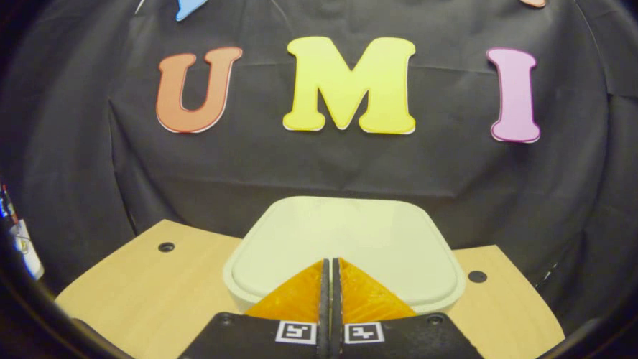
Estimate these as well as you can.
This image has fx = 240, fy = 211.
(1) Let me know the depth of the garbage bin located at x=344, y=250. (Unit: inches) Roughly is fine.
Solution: About 8 inches
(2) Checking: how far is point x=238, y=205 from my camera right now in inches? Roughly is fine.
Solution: About 26 inches
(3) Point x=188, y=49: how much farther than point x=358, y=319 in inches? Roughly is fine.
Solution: About 18 inches
